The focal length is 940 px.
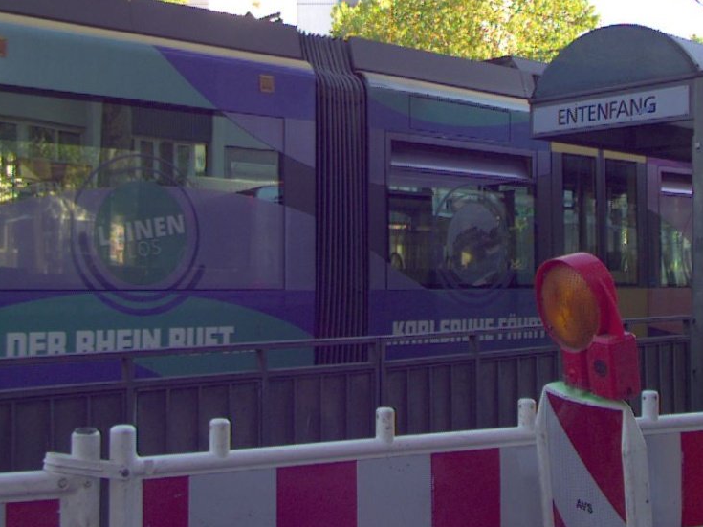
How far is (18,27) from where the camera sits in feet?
19.5

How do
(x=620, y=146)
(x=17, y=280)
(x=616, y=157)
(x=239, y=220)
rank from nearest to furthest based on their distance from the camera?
(x=17, y=280)
(x=239, y=220)
(x=620, y=146)
(x=616, y=157)

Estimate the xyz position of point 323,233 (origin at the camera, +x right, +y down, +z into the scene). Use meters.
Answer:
(-0.22, -0.22, 7.38)

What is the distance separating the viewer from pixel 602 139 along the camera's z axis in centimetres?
873

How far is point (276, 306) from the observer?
7182 mm

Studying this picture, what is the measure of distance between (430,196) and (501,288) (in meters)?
1.16

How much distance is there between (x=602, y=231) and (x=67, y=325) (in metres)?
5.87

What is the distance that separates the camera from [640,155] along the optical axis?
1010 cm

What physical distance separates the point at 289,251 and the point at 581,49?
2776 millimetres

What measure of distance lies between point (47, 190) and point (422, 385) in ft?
9.08

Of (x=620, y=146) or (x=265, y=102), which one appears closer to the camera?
(x=265, y=102)

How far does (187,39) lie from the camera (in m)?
6.74

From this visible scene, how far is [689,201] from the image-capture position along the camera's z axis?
6.80 meters

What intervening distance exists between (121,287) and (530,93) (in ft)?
12.2

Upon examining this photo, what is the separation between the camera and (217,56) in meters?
6.79

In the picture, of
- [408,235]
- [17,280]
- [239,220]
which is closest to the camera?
[17,280]

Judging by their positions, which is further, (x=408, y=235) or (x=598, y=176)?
(x=598, y=176)

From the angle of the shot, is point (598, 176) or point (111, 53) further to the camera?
point (598, 176)

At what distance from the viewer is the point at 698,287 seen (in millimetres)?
6809

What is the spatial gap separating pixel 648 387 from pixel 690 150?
168 cm

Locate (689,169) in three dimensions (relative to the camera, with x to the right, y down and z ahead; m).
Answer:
(2.40, -0.64, 6.81)

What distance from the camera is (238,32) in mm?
7134

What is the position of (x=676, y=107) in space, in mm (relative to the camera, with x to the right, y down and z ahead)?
(2364, -1094, 6963)
